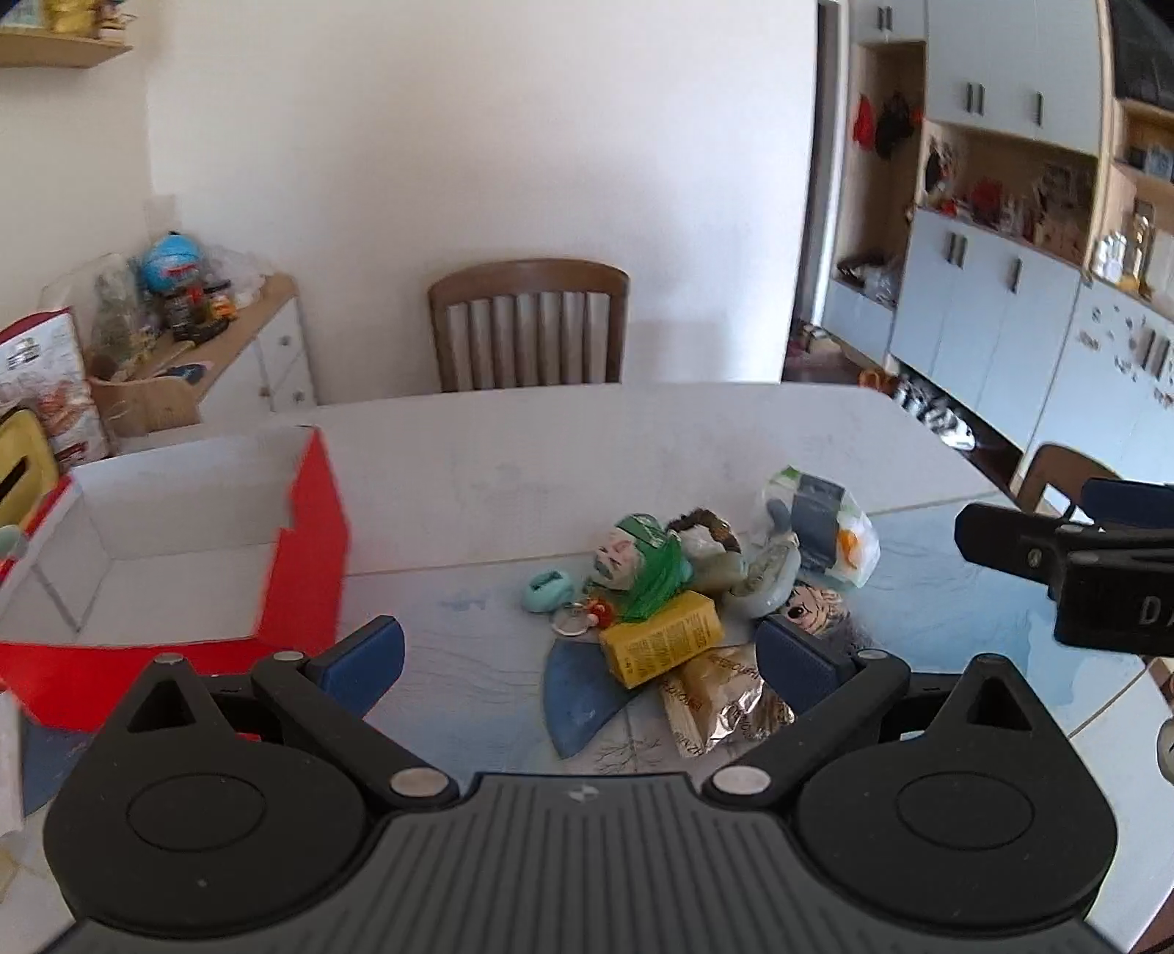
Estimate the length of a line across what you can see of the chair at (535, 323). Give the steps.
Physical span ~ 43.5 cm
Edge pixels: (432, 329), (626, 318)
Span in pixels = sqrt((626 - 432)**2 + (329 - 318)**2) = 194 px
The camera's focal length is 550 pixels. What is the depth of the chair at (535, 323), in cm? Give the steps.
Depth = focal length * physical span / span in pixels = 550 * 43.5 / 194 = 123.3 cm
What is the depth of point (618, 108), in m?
1.022
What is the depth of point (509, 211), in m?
1.125
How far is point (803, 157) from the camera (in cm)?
114.6
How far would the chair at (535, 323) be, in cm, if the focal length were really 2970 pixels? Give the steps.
Depth = focal length * physical span / span in pixels = 2970 * 43.5 / 194 = 666.0 cm
